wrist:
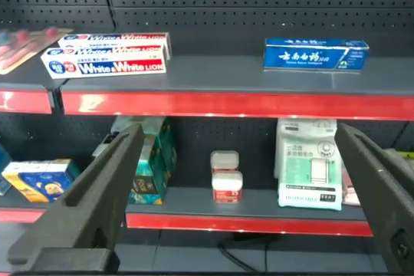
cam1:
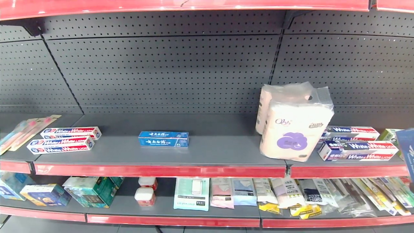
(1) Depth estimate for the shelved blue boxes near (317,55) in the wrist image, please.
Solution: 451 mm
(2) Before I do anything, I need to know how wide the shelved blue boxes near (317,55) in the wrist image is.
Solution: 54 mm
